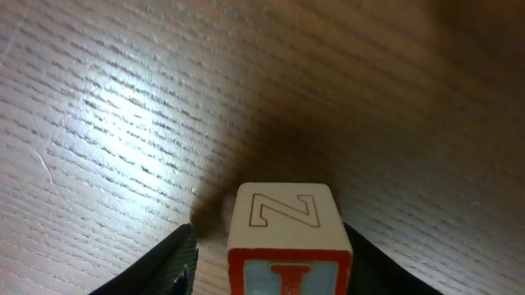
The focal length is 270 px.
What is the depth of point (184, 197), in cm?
9.4
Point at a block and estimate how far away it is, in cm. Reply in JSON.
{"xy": [290, 252], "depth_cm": 6.3}
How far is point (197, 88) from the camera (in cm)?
7.9
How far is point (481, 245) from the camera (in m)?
0.098
